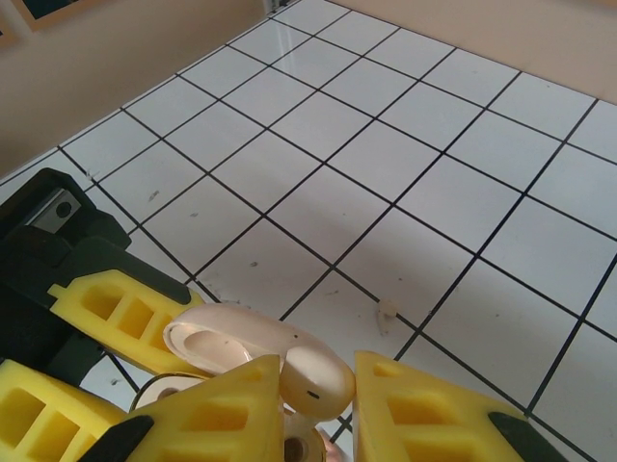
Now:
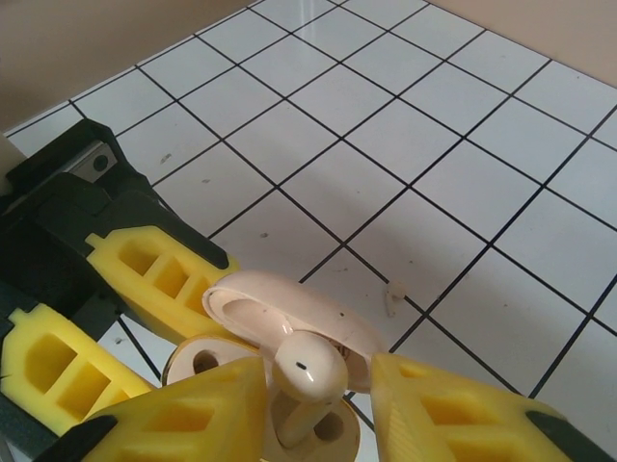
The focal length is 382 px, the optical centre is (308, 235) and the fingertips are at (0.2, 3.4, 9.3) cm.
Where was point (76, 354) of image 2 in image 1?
[45, 405]
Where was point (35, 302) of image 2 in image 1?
[1, 359]
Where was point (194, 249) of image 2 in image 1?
[155, 288]
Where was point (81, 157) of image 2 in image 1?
[42, 207]
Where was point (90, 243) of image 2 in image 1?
[52, 294]
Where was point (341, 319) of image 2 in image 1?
[295, 340]
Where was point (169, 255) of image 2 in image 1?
[131, 296]
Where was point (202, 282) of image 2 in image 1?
[166, 319]
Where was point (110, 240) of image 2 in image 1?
[72, 288]
